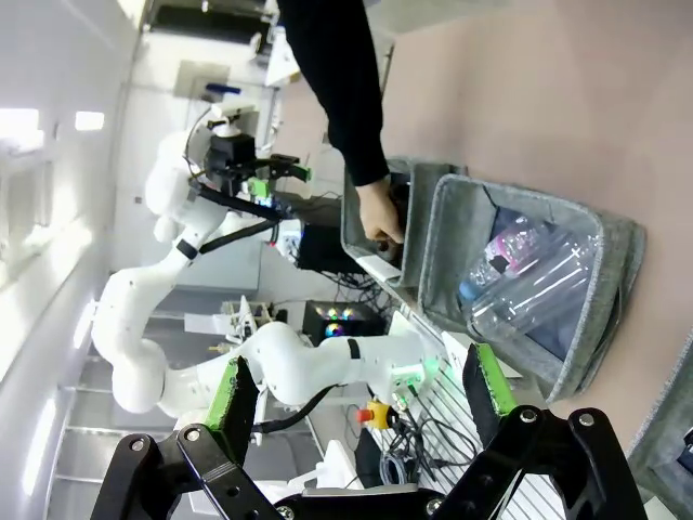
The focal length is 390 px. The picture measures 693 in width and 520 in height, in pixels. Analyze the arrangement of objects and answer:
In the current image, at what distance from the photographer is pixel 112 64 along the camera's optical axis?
3391mm

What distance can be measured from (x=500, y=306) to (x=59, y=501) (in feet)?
10.61

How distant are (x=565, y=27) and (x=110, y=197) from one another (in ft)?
17.27

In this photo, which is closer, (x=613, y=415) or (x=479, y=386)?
(x=479, y=386)

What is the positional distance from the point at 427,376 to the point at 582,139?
65.7 cm

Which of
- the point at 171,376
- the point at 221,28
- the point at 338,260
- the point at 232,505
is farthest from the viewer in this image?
the point at 221,28

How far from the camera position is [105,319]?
638 mm

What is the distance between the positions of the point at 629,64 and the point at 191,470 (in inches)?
21.83

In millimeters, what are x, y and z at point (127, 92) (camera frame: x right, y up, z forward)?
(-2836, 2279, 4237)

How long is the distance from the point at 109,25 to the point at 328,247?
133.90 inches

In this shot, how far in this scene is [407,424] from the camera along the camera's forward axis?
0.96 metres

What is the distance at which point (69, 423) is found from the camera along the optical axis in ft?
8.48

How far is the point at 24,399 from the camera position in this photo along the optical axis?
2.11m

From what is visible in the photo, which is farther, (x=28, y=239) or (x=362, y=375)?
(x=28, y=239)

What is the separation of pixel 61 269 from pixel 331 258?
2726 mm

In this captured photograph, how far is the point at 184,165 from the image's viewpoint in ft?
2.14

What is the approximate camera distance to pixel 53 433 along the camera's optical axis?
2.40 meters

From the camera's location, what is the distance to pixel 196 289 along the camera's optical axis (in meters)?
5.03

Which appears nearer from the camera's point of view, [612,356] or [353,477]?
[612,356]

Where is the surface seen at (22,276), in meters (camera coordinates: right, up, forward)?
(-2.340, -0.058, 2.181)

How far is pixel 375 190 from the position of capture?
24.93 inches

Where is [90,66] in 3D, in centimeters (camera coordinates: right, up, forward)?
(-239.7, 189.2, 281.9)

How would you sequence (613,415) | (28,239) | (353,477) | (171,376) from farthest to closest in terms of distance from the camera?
1. (28,239)
2. (353,477)
3. (171,376)
4. (613,415)
